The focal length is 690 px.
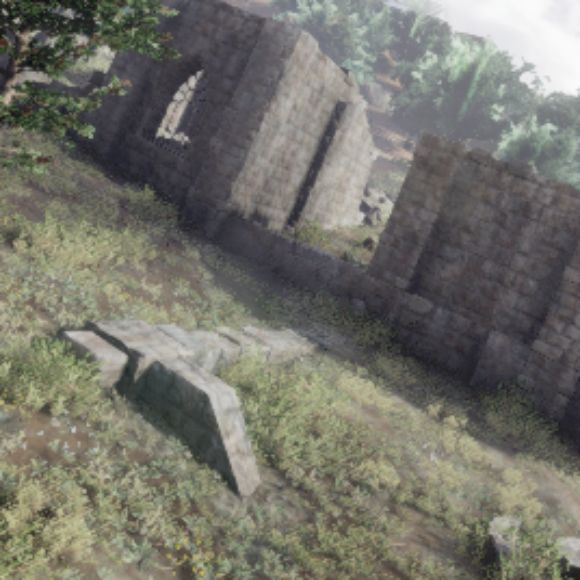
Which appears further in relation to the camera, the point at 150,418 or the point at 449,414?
the point at 449,414

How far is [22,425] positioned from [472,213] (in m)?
13.2

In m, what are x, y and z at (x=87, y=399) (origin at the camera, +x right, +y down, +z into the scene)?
(-2.56, 1.36, 9.49)

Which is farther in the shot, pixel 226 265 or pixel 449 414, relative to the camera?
pixel 226 265

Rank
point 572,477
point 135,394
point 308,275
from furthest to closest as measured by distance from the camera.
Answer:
point 308,275 → point 572,477 → point 135,394

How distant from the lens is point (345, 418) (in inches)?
533

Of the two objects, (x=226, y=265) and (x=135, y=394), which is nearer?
(x=135, y=394)

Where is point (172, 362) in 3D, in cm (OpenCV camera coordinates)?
(-174, 105, 1100)

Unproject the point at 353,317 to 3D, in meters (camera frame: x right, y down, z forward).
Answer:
(1.87, 0.68, 19.35)

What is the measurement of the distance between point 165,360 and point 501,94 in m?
56.7

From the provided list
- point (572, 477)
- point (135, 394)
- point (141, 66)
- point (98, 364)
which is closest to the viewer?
point (98, 364)

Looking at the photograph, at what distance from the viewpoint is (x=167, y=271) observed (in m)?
16.2

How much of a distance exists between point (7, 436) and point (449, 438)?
886cm

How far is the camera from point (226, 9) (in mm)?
21524

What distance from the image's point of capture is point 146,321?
1307cm

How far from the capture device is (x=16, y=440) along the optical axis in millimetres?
8333

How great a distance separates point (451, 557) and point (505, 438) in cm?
549

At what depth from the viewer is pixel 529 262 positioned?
58.1ft

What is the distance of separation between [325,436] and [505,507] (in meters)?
3.46

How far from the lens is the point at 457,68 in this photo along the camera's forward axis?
54.0 metres

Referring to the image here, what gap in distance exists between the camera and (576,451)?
1632cm

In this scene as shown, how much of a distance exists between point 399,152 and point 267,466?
6315 cm

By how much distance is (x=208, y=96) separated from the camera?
21707 mm
